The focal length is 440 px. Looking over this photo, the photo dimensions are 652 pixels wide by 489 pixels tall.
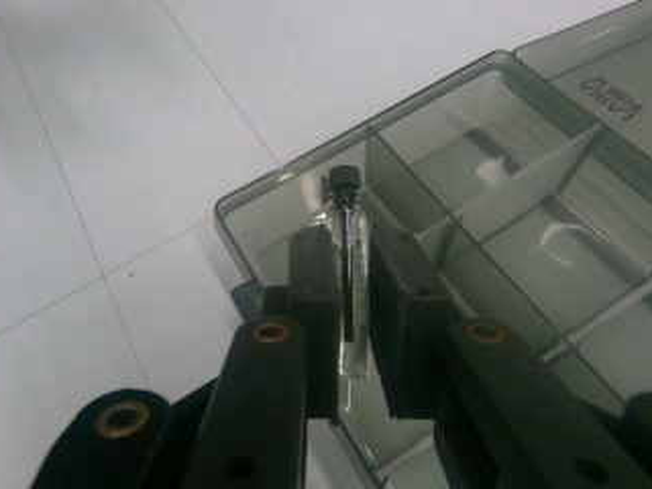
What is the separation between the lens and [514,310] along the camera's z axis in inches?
5.41

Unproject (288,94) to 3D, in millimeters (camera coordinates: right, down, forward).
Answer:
(-20, -77, 228)

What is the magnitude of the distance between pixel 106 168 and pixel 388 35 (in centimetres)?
16.4

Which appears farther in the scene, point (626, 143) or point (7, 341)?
point (7, 341)

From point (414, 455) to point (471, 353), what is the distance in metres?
0.10

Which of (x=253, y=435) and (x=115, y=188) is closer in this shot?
(x=253, y=435)

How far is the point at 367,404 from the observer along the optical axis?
15.5 cm

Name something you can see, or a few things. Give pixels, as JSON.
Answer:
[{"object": "small clear glass vial", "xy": [351, 276]}]

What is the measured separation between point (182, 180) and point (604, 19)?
0.747 ft

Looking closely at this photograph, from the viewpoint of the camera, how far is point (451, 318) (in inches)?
2.91

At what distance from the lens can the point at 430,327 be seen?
74mm

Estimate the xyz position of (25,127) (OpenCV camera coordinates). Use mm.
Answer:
(-162, -63, 230)

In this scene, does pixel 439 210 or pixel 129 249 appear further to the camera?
pixel 129 249

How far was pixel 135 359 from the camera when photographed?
0.17 m

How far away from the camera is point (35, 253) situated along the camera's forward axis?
0.19 metres

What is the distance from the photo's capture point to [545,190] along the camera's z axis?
0.576 ft

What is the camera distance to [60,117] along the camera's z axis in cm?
23.2

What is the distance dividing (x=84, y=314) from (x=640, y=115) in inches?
9.99
